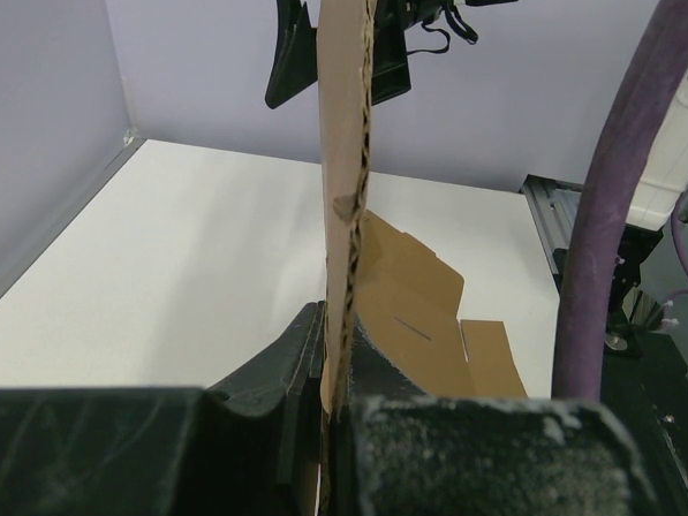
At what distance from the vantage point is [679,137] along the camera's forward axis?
1.467 ft

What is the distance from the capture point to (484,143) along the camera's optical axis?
0.803 metres

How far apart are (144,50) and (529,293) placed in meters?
0.736

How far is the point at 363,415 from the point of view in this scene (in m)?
0.034

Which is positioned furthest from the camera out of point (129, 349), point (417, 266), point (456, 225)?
point (456, 225)

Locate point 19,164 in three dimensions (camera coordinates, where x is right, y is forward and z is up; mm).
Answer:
(-426, 590, 123)

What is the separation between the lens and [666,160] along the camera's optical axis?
1.525 ft

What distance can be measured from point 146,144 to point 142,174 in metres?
0.101

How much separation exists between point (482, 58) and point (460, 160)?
18.2cm

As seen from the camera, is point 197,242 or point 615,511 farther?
point 197,242

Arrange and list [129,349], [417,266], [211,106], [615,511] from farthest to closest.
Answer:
1. [211,106]
2. [417,266]
3. [129,349]
4. [615,511]

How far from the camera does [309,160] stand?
2.835ft

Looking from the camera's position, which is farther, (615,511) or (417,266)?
(417,266)

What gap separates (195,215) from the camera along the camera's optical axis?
2.214 ft

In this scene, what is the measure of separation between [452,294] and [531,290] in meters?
0.133

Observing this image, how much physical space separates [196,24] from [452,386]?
0.674m

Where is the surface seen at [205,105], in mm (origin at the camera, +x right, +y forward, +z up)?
(-251, 819, 277)

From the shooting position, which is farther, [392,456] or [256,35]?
[256,35]

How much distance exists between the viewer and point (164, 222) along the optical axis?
65.6 cm

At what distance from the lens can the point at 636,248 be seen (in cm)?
53.8

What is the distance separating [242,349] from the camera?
1.672 ft

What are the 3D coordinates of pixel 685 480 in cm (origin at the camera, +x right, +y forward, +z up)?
(34.3, 44.4, -22.4)

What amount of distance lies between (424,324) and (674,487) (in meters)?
0.292
